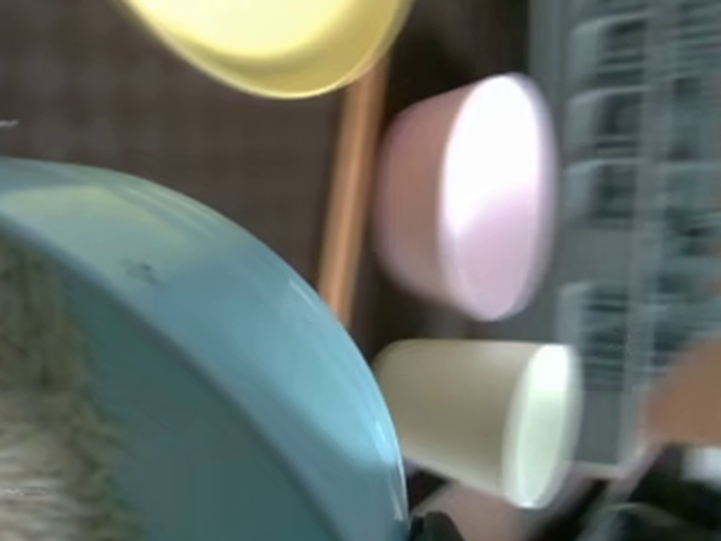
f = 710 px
In the depth comparison of pixel (589, 318) and pixel (114, 64), the closer one is pixel (114, 64).
In the depth comparison of pixel (203, 61) and pixel (678, 309), the closer one is pixel (203, 61).
In the depth comparison of pixel (350, 292) and pixel (539, 309), the closer one is pixel (350, 292).
